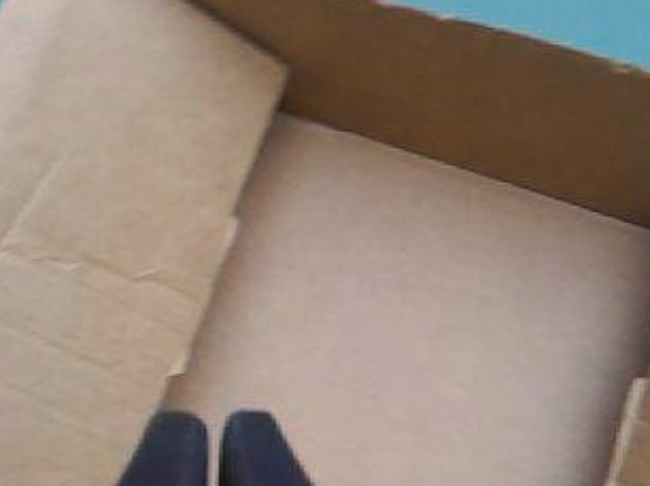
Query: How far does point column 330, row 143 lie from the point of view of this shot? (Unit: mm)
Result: Roughly 421 millimetres
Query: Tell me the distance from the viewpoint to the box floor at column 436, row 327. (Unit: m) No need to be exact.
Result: Roughly 0.40 metres
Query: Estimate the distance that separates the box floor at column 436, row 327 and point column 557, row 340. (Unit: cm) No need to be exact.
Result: Roughly 4 centimetres
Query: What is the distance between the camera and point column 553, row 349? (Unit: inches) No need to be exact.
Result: Roughly 16 inches
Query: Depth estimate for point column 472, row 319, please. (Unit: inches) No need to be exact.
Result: Roughly 16 inches
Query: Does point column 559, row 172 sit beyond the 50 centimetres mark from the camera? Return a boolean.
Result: False
